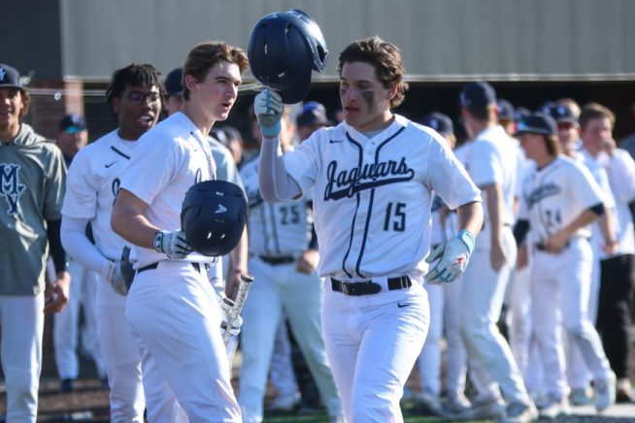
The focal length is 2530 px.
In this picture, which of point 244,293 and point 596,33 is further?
point 596,33

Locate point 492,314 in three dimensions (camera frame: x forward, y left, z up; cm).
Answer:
(1880, -130, -77)

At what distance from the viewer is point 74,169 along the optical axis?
1347 centimetres

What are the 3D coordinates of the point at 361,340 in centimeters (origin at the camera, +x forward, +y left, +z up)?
(1122, -20, -57)

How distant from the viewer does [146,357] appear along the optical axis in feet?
37.8

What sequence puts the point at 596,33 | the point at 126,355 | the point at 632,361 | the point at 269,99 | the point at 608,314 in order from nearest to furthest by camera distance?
the point at 269,99
the point at 126,355
the point at 608,314
the point at 632,361
the point at 596,33

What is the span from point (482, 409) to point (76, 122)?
15.5 feet

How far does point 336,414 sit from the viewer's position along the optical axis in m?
18.6

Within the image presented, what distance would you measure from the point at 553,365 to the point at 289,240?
98.9 inches

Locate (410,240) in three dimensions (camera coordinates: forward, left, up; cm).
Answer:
(1133, -42, -13)

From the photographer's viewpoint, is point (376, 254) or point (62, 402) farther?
point (62, 402)

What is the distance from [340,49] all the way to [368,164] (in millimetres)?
19346

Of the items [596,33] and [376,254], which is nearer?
[376,254]

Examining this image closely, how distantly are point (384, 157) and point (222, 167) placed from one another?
2.47 m

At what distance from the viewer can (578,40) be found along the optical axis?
34510mm

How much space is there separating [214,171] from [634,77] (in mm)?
24317

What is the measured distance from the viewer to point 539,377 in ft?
69.3

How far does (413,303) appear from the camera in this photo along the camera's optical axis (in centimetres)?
1129

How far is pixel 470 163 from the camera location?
18.3 meters

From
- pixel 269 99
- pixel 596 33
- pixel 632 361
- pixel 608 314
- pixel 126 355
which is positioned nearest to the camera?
pixel 269 99

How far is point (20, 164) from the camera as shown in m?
14.5

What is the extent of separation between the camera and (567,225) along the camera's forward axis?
1987 cm

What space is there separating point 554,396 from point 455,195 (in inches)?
332
